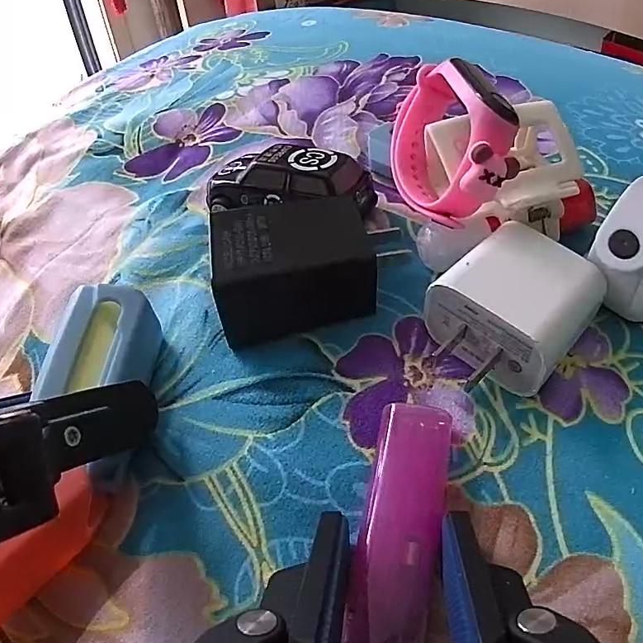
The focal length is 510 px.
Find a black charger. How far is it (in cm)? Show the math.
Pixel: (291, 267)
Opposite edges: (210, 281), (377, 261)
Size in the image = √((377 − 210)² + (281 − 261)²) = 168 px
Physical size ≈ 5.1 cm
Depth = focal length × physical size / size in the image = 510 × 5.1 / 168 = 15.5 cm
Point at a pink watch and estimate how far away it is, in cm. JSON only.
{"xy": [494, 122], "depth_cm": 13.6}
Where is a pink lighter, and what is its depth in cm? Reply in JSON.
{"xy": [397, 554], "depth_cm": 11.6}
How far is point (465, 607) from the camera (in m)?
0.09
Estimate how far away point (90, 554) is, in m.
0.12
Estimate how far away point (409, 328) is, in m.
0.16
